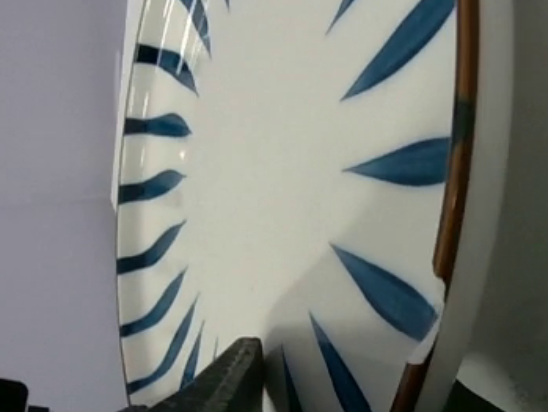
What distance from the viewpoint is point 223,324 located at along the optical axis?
183 mm

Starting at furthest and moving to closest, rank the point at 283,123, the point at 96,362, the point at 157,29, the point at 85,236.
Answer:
the point at 85,236
the point at 96,362
the point at 157,29
the point at 283,123

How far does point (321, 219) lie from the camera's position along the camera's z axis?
0.450ft

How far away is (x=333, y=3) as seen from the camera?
137mm

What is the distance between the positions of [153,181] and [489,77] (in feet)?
0.581

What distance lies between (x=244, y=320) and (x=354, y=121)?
69 mm

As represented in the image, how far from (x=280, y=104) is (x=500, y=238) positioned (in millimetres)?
64

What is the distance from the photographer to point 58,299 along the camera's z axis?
0.607 m

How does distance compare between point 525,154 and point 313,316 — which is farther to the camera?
point 313,316

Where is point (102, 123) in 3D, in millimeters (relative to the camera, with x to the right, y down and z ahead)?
(-149, -71, 566)

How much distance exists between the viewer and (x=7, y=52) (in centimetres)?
44.3

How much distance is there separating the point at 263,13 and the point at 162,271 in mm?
100

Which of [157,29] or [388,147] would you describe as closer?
[388,147]

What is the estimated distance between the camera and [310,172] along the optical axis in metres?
0.143

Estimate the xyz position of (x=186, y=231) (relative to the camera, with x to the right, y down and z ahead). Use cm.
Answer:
(-2.9, 0.9, 21.4)

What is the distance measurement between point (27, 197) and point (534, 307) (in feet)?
1.942

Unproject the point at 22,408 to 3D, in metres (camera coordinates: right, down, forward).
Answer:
(-0.126, 0.102, 0.313)

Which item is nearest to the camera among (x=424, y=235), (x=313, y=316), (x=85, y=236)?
(x=424, y=235)

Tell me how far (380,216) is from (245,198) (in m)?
0.065

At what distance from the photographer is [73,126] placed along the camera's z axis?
55.7 centimetres

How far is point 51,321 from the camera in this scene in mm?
597

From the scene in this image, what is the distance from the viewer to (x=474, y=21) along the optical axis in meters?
0.077
